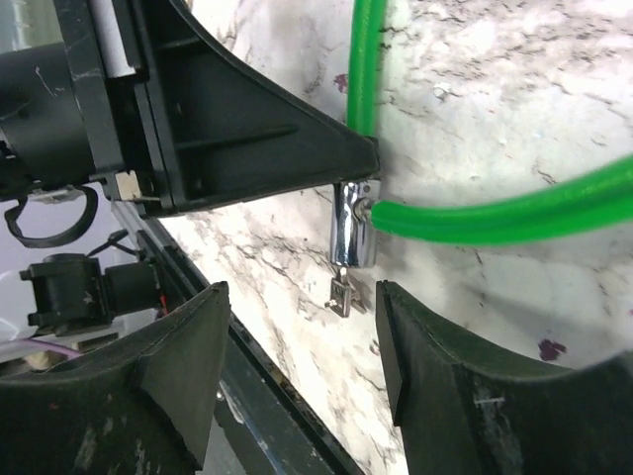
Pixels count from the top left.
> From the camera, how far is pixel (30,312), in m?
0.385 m.
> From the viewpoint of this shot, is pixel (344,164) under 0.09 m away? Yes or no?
No.
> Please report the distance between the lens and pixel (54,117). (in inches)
5.5 in.
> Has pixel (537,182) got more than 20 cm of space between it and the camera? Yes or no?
No.
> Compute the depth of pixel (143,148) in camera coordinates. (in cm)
14.4 cm.
